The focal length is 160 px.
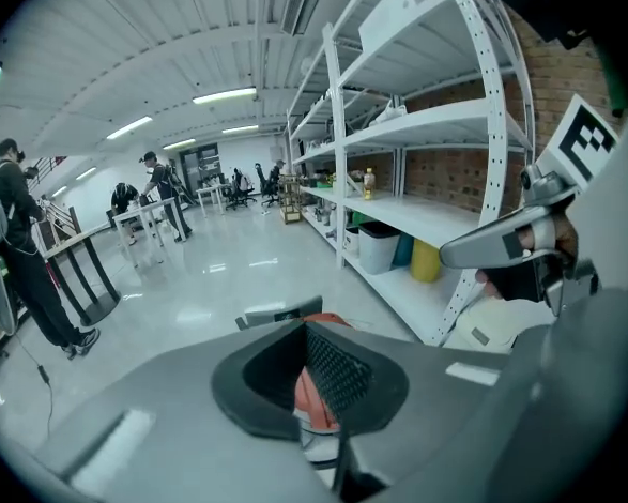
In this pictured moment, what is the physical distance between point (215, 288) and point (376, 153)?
2.042 meters

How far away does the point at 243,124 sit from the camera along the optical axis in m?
4.126

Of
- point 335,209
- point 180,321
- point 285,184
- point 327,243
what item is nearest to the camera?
point 180,321

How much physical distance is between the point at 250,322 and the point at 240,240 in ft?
6.285

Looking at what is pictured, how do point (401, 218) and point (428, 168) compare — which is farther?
point (428, 168)

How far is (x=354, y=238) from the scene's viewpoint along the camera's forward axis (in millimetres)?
1117

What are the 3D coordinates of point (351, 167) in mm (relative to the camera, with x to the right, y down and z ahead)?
(521, -1126, 1997)

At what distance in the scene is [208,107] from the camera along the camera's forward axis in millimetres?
2604

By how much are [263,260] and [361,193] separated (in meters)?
1.136

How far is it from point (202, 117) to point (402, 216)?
5511mm

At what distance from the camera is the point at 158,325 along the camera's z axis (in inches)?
32.28

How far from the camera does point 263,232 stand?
2.359 metres

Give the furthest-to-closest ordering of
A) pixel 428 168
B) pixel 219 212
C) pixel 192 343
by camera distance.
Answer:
pixel 219 212 → pixel 428 168 → pixel 192 343

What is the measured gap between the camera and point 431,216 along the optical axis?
69.2 centimetres

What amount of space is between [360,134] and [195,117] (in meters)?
5.036

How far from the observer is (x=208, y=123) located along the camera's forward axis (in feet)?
11.714

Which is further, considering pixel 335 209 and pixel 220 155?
pixel 220 155

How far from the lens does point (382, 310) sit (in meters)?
0.979

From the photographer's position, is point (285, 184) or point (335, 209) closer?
point (335, 209)

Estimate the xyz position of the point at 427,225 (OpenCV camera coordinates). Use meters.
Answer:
(0.462, -0.100, 0.584)

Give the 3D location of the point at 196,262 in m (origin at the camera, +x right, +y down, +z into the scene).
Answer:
(-1.392, 0.152, 1.637)

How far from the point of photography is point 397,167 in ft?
3.990

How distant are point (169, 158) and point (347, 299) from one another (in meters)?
7.608
